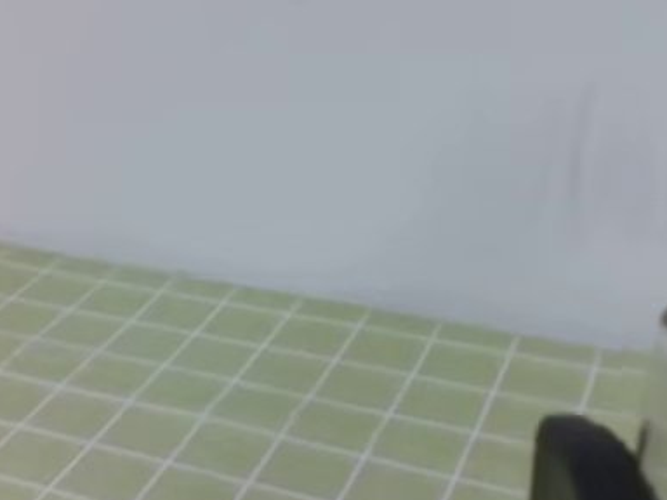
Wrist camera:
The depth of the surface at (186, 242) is 73.5 cm.
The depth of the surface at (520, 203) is 62.8 cm.
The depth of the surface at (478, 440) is 56.3 cm.
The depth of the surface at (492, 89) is 60.4 cm.
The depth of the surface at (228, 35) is 65.3 cm.
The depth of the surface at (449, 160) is 63.3 cm.
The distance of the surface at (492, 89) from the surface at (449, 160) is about 5.2 cm.
